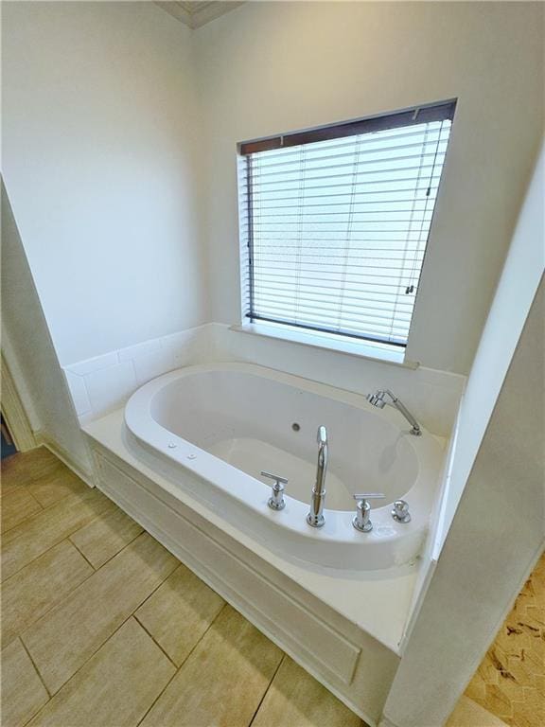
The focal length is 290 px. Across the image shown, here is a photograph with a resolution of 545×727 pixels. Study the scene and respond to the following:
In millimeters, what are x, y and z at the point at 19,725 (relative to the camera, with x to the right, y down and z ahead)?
(-810, 1158, 916)

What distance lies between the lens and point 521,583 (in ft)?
1.75

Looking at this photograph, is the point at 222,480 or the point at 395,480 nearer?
the point at 222,480

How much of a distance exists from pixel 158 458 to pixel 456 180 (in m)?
1.75

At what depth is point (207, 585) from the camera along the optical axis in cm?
128

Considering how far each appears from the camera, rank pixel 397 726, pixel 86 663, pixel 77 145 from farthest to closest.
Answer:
pixel 77 145, pixel 86 663, pixel 397 726

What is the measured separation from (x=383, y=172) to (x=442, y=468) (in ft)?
4.46

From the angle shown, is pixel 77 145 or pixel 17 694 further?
pixel 77 145

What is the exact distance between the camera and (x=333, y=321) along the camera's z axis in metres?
1.76

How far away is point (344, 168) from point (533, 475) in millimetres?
1526

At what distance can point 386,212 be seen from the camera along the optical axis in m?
1.41

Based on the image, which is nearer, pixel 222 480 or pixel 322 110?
pixel 222 480

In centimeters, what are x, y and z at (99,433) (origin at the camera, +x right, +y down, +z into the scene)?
(-95, 38, 158)

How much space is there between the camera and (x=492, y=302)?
3.81 feet

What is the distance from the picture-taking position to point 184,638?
1112 mm

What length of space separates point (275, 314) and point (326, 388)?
24.5 inches

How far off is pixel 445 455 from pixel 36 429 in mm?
2614

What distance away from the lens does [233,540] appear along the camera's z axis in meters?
1.05

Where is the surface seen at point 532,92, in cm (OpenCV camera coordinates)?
(88, -92, 97)

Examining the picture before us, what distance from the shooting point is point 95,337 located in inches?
62.5

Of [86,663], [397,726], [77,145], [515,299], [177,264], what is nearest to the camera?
[515,299]

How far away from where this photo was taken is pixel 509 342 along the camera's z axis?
1.58ft

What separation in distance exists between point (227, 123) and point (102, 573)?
241 centimetres
